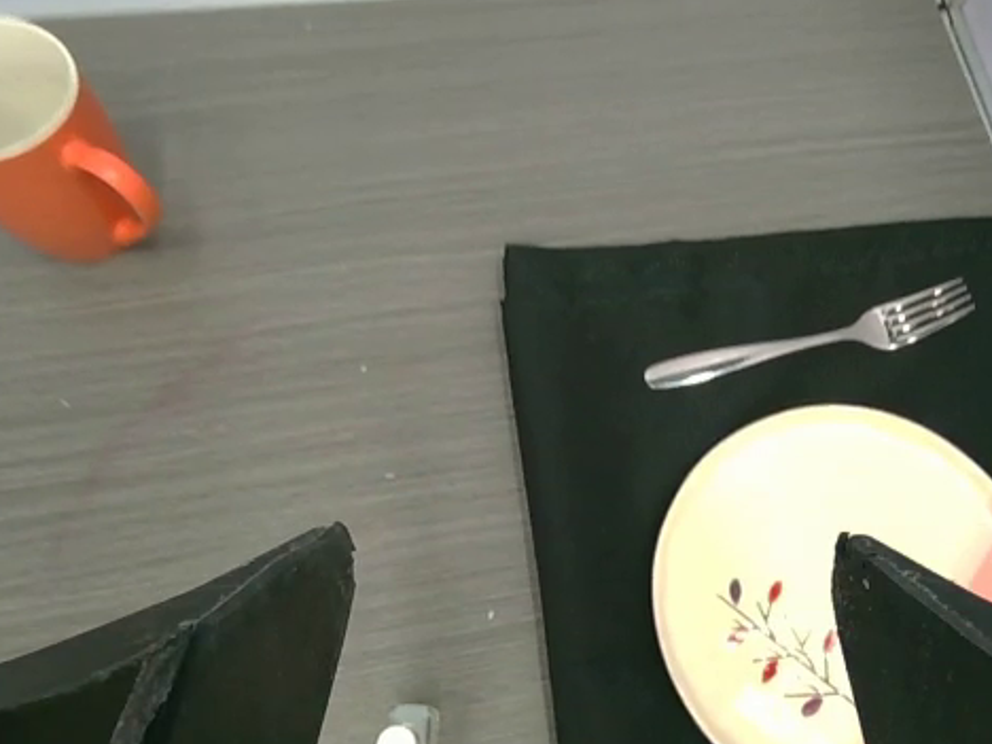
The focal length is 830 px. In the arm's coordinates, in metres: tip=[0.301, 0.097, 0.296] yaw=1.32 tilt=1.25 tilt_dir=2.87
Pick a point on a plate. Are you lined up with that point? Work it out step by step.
Plate: pixel (791, 533)
Going straight down, the gripper lands at: (562, 697)
Gap right in the picture ≈ 0.118 m
Gap up in the picture ≈ 0.085 m
Picture right, in the arm's axes = (cos(yaw), sin(yaw)) = (cos(1.32), sin(1.32)) = (0.248, 0.969)
Picture up, in the arm's axes = (-sin(yaw), cos(yaw)) = (-0.969, 0.248)
Move = gap right × picture right + gap up × picture up = 0.118 × (0.248, 0.969) + 0.085 × (-0.969, 0.248) = (-0.053, 0.135) m
Target = tip + move = (0.301, 0.097) + (-0.053, 0.135) = (0.248, 0.232) m
Distance to move = √((-0.053)² + 0.135²) = 0.145 m
Lined up (within 0.02 m)? 0.145 ≥ 0.02, so no
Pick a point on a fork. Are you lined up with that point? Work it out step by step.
Fork: pixel (812, 335)
Going straight down, the gripper lands at: (562, 697)
Gap right in the picture ≈ 0.140 m
Gap up in the picture ≈ 0.203 m
Picture right, in the arm's axes = (cos(yaw), sin(yaw)) = (cos(1.32), sin(1.32)) = (0.248, 0.969)
Picture up, in the arm's axes = (-sin(yaw), cos(yaw)) = (-0.969, 0.248)
Move = gap right × picture right + gap up × picture up = 0.140 × (0.248, 0.969) + 0.203 × (-0.969, 0.248) = (-0.162, 0.186) m
Target = tip + move = (0.301, 0.097) + (-0.162, 0.186) = (0.139, 0.283) m
Distance to move = √((-0.162)² + 0.186²) = 0.247 m
Lined up (within 0.02 m)? 0.247 ≥ 0.02, so no
